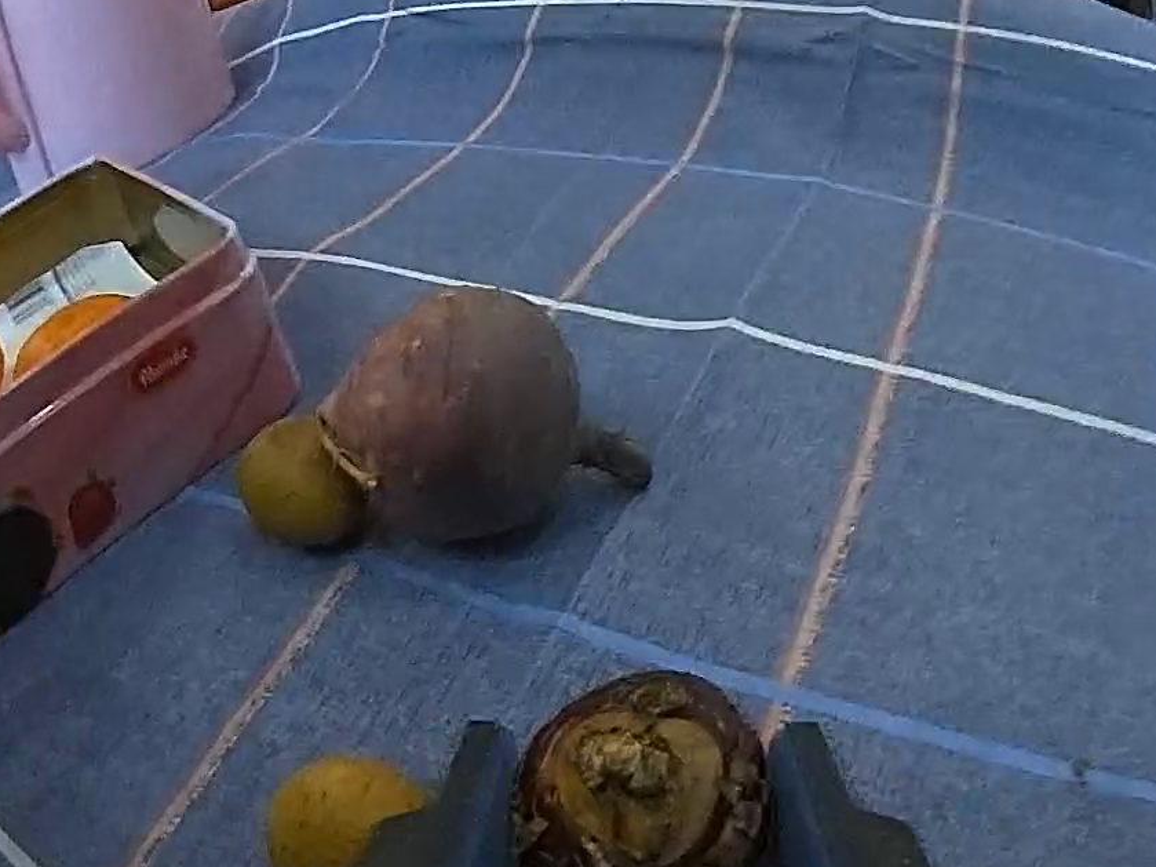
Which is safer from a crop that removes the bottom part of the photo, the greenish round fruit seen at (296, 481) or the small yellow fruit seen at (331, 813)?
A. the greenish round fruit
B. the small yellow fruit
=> A.
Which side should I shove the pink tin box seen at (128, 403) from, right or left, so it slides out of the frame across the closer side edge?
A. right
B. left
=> A.
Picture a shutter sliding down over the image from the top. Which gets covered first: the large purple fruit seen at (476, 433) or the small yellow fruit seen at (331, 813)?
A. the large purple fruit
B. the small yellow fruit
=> A.
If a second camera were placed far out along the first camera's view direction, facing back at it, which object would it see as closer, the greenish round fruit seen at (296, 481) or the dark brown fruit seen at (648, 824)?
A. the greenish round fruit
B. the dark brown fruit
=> A.
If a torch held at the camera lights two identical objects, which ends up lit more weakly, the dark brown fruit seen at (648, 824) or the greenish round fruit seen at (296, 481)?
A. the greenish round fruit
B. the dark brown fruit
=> A.
